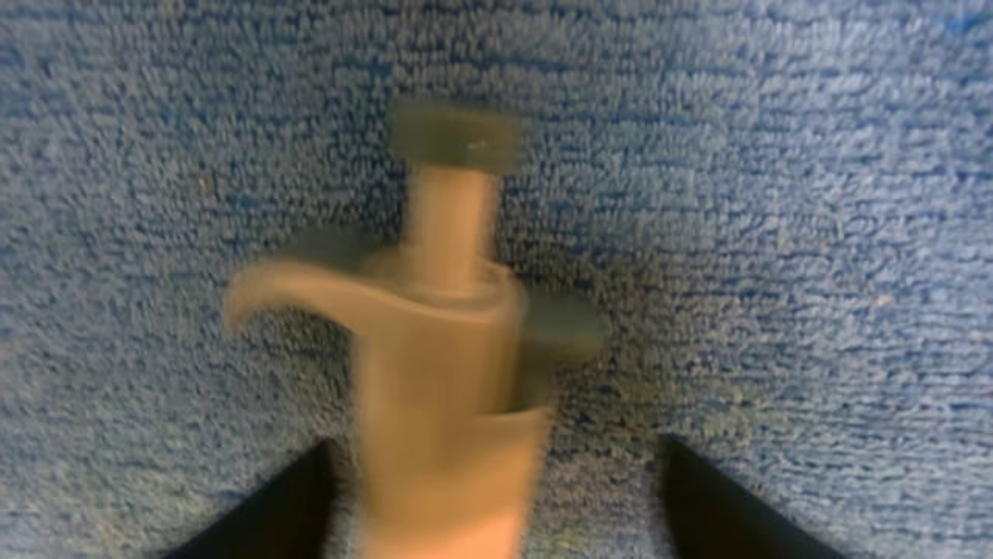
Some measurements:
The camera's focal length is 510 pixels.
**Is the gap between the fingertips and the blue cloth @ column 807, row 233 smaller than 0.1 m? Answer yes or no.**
Yes.

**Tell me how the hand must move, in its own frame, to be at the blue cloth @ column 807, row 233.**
0.052 m right, 0.045 m up, 0.010 m forward.

